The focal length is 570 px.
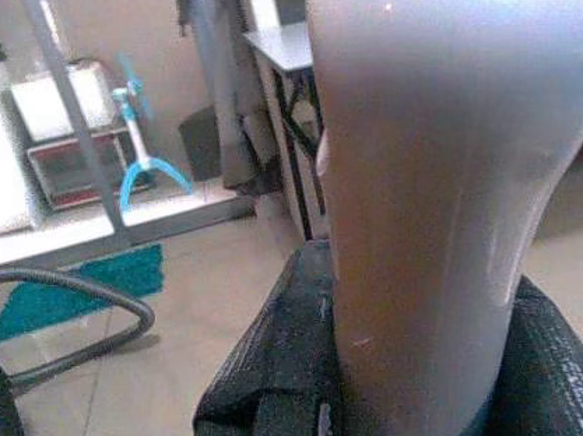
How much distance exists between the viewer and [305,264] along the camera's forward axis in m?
0.07

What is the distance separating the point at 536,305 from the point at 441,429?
0.067 ft

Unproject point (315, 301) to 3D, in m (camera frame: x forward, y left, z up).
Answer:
(0.068, -0.003, -0.010)

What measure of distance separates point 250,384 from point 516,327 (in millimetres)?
32

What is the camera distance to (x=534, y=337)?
6.5 centimetres

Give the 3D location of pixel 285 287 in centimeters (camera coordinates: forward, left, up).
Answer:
(7.4, 0.1, -0.9)

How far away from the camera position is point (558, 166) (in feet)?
0.18

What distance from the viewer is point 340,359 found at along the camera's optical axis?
6.4cm

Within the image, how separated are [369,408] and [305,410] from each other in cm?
1.2

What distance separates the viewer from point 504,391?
0.06 meters

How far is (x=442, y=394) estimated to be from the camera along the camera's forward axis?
0.06 metres

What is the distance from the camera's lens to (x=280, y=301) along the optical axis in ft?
0.24

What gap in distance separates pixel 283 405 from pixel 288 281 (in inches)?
0.81

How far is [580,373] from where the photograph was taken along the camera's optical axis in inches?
2.36

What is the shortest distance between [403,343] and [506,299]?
0.01 m

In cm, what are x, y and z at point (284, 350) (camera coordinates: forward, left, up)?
(6.3, 0.1, -1.4)

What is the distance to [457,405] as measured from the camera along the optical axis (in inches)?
2.42
